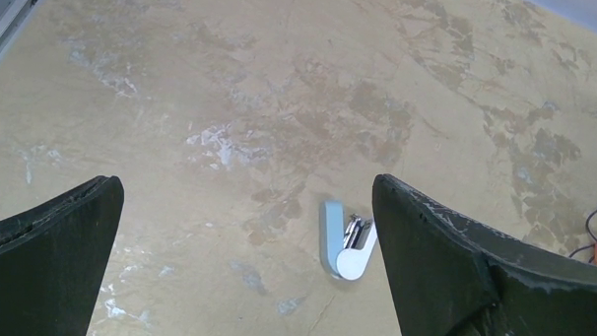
From the tips of the fingers, how far forward along the approach axis is the small silver-blue stapler at column 346, row 242, in centimeters?
=> 8.4 cm.
Say whether the small silver-blue stapler at column 346, row 242 is left of the gripper.
=> Nope.
